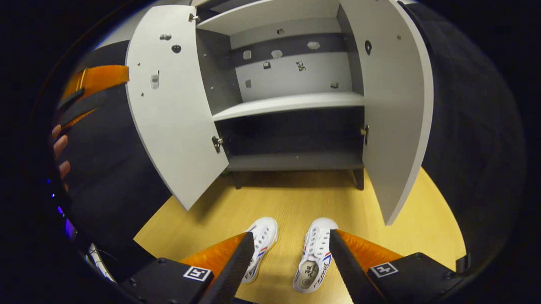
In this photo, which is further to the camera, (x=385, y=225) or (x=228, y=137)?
(x=228, y=137)

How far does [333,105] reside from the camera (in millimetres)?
383

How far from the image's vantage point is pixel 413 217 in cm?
29.0

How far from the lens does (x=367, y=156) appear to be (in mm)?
370

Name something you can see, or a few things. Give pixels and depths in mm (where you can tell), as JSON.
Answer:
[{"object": "wooden floor", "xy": [286, 199], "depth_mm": 515}, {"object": "shoe cabinet", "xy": [291, 100]}]

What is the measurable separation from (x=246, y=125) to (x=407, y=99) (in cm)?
66.8

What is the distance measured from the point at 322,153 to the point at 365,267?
0.478 meters

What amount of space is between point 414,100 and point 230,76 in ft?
2.201

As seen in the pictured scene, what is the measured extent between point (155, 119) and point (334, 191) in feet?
1.845

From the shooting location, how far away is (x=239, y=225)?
0.443m

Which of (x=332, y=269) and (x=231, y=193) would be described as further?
(x=231, y=193)

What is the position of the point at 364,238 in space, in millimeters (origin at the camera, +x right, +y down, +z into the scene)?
(234, 247, 300)

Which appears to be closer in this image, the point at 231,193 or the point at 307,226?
the point at 307,226

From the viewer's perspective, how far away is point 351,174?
0.550 meters

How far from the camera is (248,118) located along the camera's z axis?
76.6 centimetres

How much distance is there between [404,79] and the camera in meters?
0.133

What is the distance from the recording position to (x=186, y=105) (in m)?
0.381

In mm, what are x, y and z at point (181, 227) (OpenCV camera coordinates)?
(-335, 302, 461)
